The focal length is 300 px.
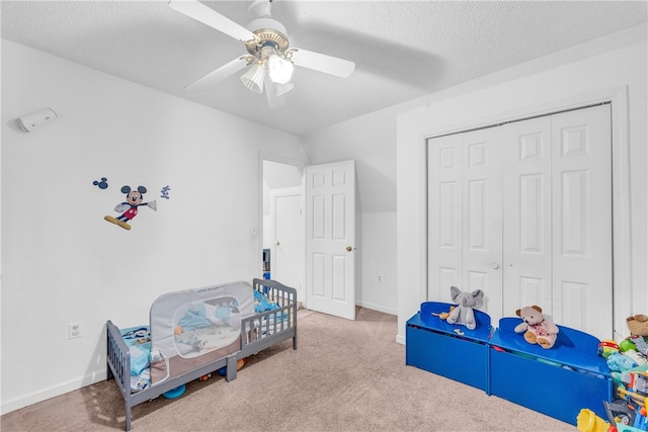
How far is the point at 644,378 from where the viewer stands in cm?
149

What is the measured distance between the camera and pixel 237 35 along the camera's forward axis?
1428 mm

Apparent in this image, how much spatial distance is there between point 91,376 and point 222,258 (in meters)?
1.35

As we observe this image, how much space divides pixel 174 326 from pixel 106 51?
1.96 metres

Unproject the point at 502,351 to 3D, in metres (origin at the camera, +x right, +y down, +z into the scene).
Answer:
(1.24, 0.94, 2.04)

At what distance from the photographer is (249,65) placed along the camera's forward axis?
173 centimetres

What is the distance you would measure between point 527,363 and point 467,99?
206cm

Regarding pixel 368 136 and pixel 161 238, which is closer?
pixel 161 238

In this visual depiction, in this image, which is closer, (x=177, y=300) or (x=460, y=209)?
(x=177, y=300)

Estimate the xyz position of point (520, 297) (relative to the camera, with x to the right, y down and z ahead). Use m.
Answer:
(1.54, 0.64, 2.31)

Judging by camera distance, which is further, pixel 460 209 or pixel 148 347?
pixel 460 209

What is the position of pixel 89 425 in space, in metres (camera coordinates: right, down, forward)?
(-1.41, 1.26, 1.78)

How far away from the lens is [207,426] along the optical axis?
5.78 feet

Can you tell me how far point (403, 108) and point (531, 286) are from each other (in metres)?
1.92

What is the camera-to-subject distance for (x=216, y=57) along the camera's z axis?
6.89 ft

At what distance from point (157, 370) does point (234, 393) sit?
550 millimetres

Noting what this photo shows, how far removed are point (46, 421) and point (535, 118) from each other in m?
3.91

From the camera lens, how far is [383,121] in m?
3.17

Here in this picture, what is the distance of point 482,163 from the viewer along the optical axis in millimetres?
2492

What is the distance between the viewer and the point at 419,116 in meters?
2.81

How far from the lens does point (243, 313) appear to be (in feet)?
7.82
